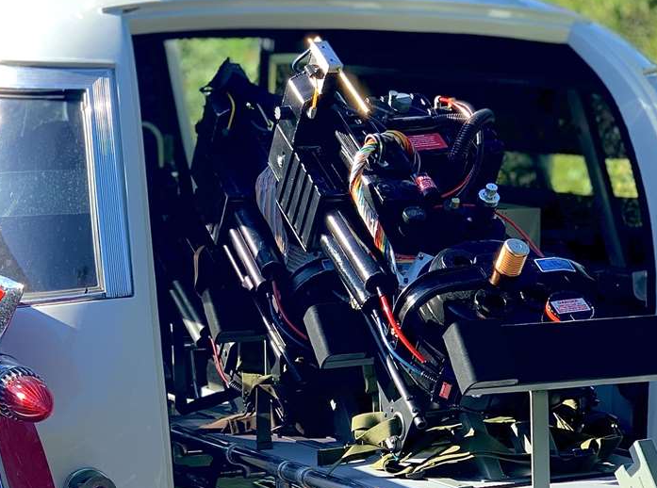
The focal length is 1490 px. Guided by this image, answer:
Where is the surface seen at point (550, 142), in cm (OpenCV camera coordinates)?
(68, -31, 469)

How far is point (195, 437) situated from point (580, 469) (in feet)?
3.26

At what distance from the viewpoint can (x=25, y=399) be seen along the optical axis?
291 cm

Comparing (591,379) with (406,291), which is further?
(406,291)

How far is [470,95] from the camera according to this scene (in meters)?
4.69

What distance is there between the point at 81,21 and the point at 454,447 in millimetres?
1345

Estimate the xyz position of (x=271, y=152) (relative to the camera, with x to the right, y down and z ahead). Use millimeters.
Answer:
(-148, -235, 3816)

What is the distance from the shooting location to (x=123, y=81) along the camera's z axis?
3498 mm

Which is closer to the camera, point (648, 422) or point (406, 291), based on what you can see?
point (406, 291)

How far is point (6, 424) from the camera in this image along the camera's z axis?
310cm

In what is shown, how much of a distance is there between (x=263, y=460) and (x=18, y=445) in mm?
669

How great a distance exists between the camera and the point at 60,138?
3466 mm

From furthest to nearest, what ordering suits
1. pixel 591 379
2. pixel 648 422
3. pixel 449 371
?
pixel 648 422
pixel 449 371
pixel 591 379

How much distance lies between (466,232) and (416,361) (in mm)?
360

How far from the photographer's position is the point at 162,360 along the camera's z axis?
3.42 metres

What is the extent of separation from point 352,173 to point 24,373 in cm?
97

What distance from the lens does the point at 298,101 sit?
12.1 ft

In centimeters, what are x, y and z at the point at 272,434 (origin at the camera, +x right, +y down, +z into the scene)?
(-14, 49, 381)

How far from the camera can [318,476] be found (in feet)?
10.7

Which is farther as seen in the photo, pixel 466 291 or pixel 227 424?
pixel 227 424

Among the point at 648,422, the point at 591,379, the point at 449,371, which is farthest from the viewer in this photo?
the point at 648,422

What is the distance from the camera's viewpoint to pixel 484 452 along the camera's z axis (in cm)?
342

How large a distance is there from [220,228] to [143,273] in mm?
644
